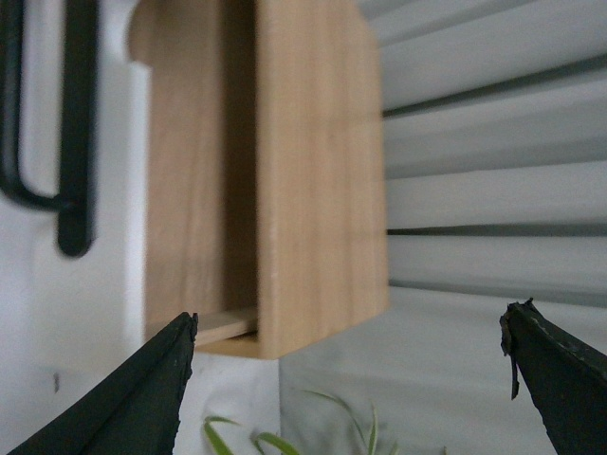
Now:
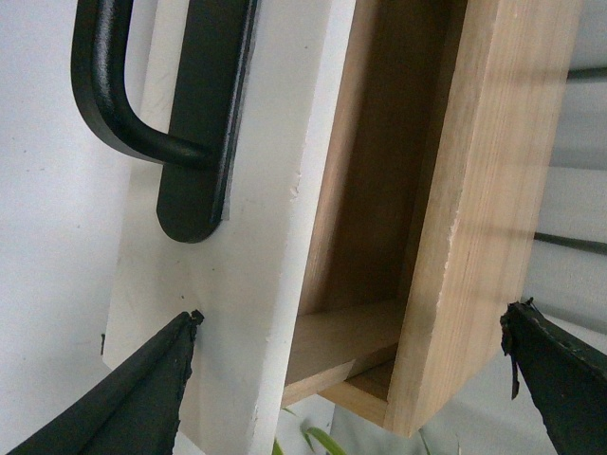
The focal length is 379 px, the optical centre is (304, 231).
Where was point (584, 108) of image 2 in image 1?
[400, 135]
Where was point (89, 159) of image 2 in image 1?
[25, 236]
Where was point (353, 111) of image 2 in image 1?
[219, 169]
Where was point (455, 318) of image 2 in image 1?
[297, 285]
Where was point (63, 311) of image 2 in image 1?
[18, 359]
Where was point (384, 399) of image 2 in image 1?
[258, 341]
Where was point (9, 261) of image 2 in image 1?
out of view
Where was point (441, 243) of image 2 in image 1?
[268, 239]
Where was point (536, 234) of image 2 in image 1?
[388, 231]
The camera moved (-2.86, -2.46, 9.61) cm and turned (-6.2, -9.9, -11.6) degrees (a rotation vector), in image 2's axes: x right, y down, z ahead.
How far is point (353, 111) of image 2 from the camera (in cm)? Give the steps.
In image 1: (219, 169)
Lens distortion: small
Without the rotation = (219, 169) rotated by (6.2, 9.9, 11.6) degrees = (302, 118)
Disparity in x = 302 − 353 = -51 px
Pixels from centre = 302 − 304 = -2 px
Depth = (focal length × move right − pixels from centre × move ahead) ÷ disparity = (379 × (-2.86) − (-2) × 9.61) ÷ (-51) = (-1083.94 − (-19.22)) ÷ (-51) = -1064.72 ÷ (-51) = 20.9 cm
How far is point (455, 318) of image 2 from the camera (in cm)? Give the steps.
In image 1: (297, 285)
Lens distortion: small
Without the rotation = (297, 285) rotated by (6.2, 9.9, 11.6) degrees = (356, 248)
Disparity in x = 356 − 455 = -99 px
Pixels from centre = 356 − 304 = 52 px
Depth = (focal length × move right − pixels from centre × move ahead) ÷ disparity = (379 × (-2.86) − 52 × 9.61) ÷ (-99) = (-1083.94 − 499.72) ÷ (-99) = -1583.66 ÷ (-99) = 16.0 cm
